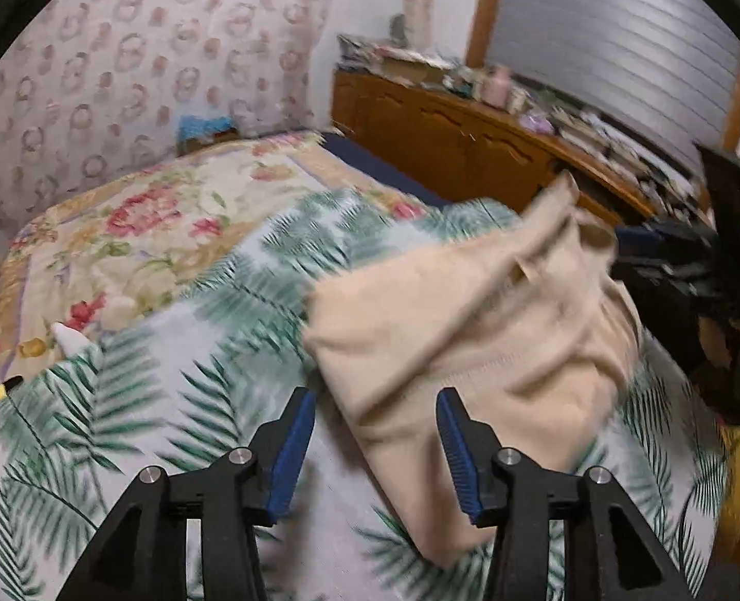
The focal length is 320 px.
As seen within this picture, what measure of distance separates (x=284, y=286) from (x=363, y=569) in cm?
18.1

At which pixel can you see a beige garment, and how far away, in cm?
(466, 344), 15.1 cm

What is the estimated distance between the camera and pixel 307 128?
1.845m

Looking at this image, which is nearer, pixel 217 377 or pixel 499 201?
pixel 217 377

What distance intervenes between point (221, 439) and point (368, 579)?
101 mm

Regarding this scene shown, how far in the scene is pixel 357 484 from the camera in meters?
0.137

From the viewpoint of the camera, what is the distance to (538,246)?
7.01 inches

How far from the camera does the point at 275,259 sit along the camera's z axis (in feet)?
1.835

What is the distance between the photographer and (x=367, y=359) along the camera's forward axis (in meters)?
0.145

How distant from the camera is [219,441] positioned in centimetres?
13.9

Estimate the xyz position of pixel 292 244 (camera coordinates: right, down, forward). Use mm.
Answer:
(-149, -109, 597)

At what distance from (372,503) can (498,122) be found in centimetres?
137.9

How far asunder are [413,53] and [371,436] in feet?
6.049

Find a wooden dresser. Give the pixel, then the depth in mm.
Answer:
(466,133), 1221 mm

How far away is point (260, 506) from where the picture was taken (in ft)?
0.193

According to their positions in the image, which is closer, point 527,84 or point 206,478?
point 206,478

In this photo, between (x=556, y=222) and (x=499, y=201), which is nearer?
(x=556, y=222)

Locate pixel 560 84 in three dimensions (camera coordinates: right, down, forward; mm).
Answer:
(948, -1109, 1097)

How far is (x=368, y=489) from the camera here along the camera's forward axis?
0.445ft
